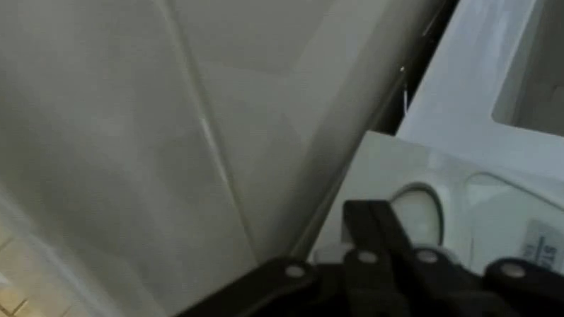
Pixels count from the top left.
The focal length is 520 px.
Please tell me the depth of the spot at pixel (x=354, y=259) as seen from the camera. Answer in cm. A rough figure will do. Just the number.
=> 13
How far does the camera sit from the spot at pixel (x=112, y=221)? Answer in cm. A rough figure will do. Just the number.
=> 11
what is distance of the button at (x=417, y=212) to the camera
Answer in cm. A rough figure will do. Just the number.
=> 18
